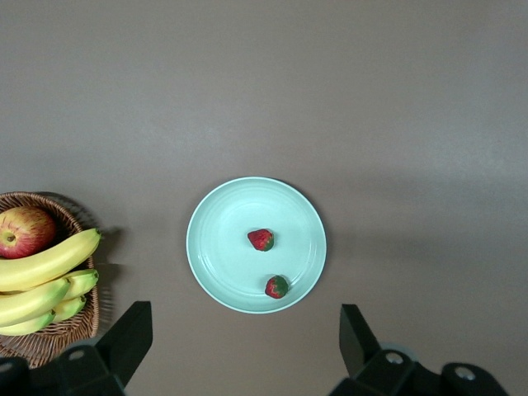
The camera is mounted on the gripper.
After an up-down flip of the picture, where would the red-yellow apple sit relative to the red strawberry at <261, 238>: right or left? Answer: left
Does moving the red-yellow apple leftward, as the camera sees it, eat into the gap between it and the red strawberry at <261, 238>? Answer: no
